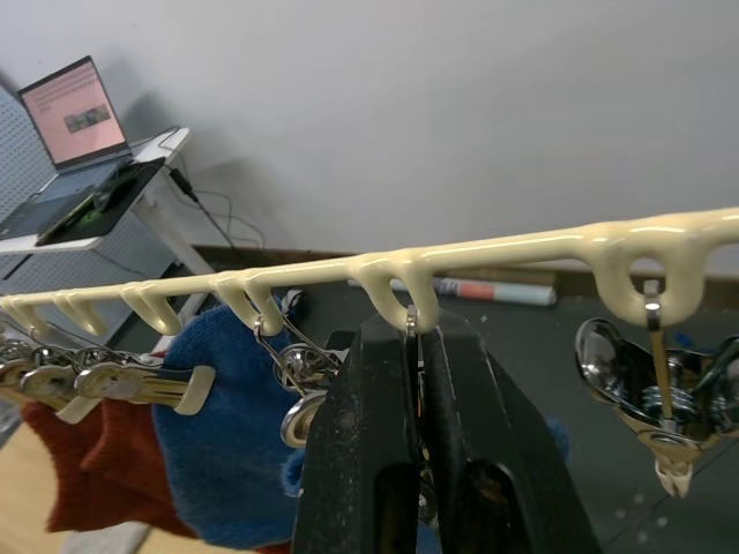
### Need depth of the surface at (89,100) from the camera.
43.2 inches.

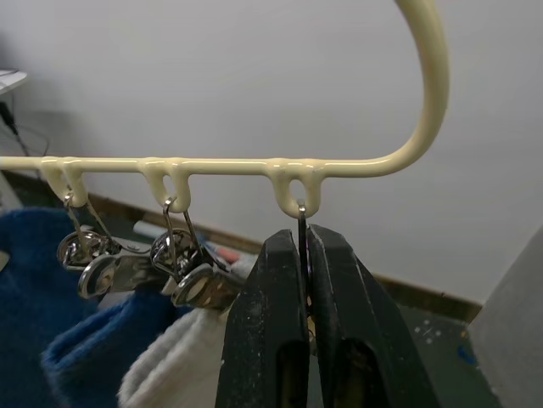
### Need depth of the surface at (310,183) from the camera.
3.8 inches.

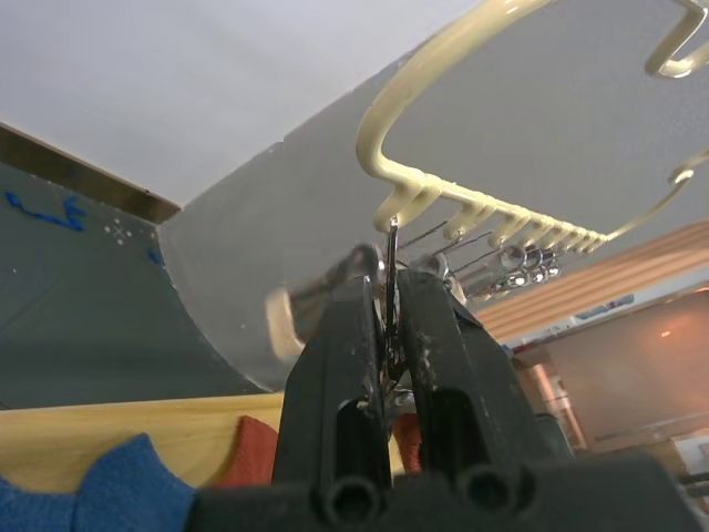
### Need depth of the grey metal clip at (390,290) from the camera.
3.8 inches.

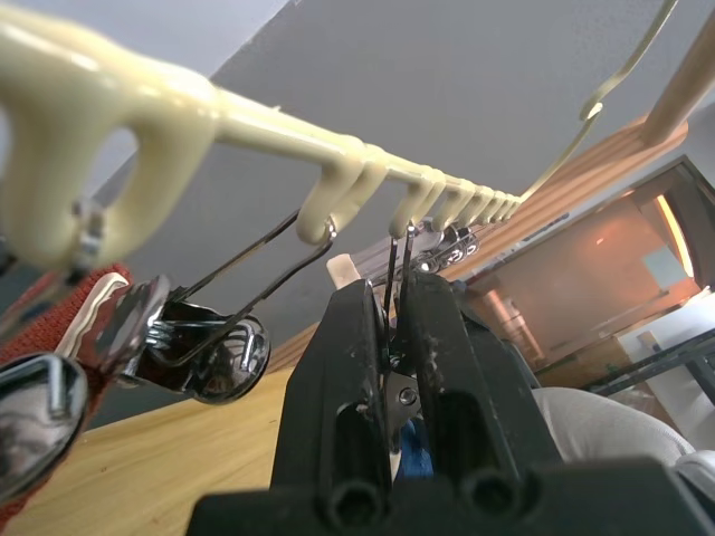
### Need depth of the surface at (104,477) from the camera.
10.3 inches.

